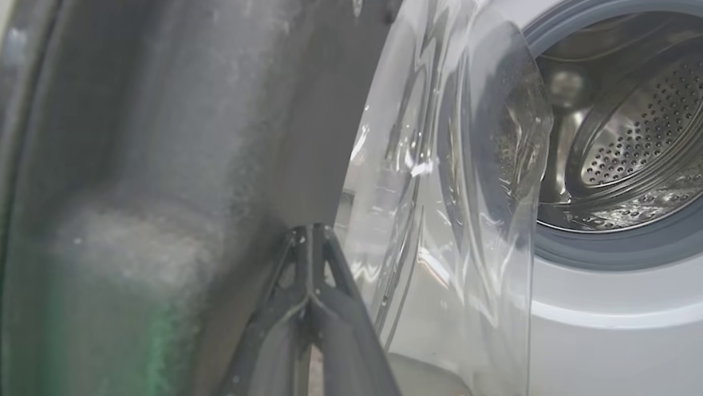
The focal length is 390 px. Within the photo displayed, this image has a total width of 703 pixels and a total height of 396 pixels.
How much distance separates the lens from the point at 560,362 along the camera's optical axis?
596 mm

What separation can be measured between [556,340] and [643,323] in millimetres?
109

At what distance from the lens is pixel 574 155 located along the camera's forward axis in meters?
0.854

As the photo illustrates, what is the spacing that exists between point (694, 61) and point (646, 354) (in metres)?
0.529

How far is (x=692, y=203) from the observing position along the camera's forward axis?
0.509 m

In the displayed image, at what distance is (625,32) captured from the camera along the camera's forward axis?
726 mm

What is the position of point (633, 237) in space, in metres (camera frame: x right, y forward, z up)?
(0.366, 0.535, -0.052)

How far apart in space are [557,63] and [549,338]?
51.1cm

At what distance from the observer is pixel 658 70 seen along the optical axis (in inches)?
29.71

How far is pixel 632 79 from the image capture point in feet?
2.536

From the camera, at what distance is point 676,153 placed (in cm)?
79.1

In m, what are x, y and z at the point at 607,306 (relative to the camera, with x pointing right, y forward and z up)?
(0.347, 0.555, -0.148)

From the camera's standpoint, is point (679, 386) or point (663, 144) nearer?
point (679, 386)

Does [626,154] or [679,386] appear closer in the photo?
[679,386]

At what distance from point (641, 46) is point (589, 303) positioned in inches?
19.41

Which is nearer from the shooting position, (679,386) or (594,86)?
(679,386)

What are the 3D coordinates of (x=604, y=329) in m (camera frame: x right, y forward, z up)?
(0.344, 0.553, -0.180)

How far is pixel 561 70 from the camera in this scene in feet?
2.613

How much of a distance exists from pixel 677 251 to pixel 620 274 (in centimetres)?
6.7

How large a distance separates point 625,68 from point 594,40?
0.086m

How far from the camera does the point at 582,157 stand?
2.793 feet
